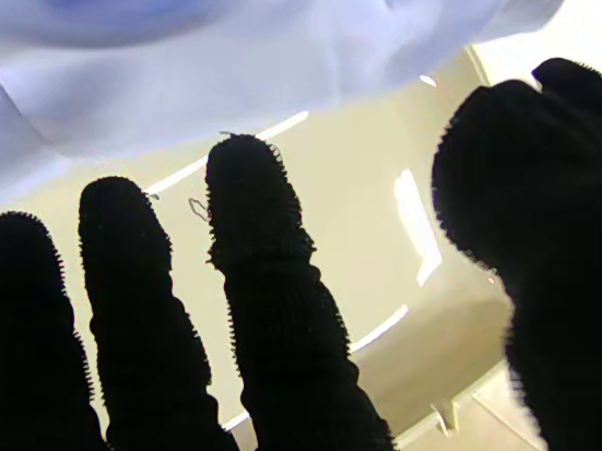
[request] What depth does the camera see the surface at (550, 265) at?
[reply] About 7.0 cm
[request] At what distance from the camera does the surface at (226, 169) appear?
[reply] About 12.0 cm
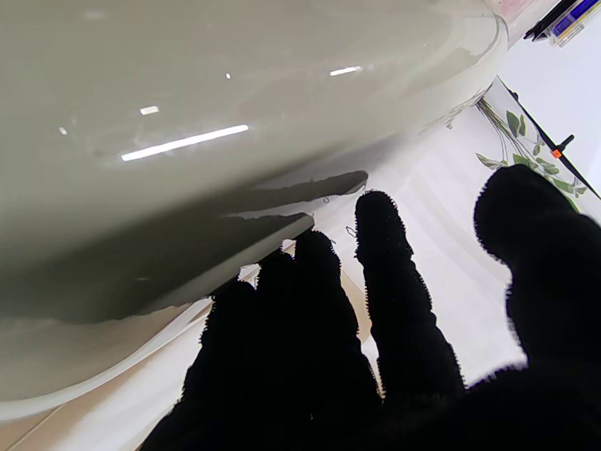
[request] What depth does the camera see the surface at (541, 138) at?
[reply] About 116.1 cm
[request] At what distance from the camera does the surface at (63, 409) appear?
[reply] About 34.2 cm
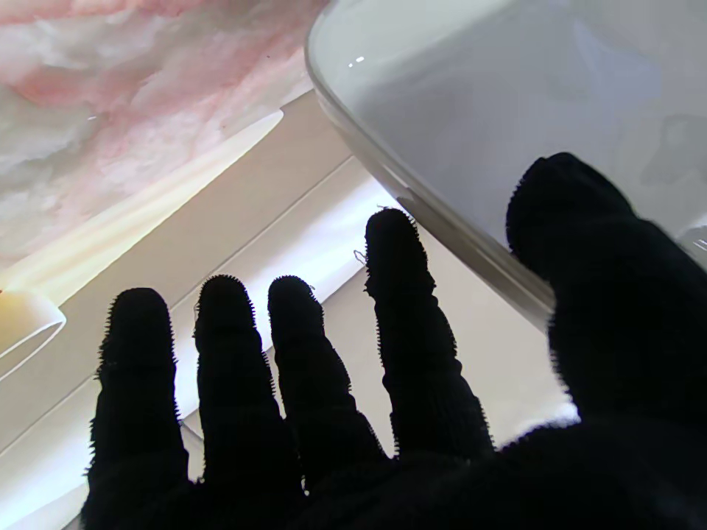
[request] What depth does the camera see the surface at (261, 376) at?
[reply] About 10.5 cm
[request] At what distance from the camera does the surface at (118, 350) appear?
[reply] About 9.9 cm
